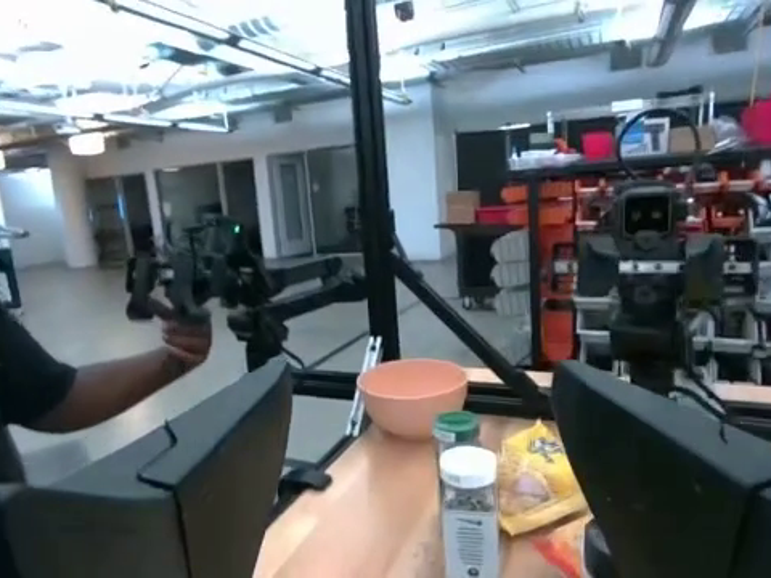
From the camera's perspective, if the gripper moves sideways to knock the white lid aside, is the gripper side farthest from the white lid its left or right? left
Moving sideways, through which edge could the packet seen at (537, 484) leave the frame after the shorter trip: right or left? right
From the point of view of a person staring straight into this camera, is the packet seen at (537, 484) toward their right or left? left
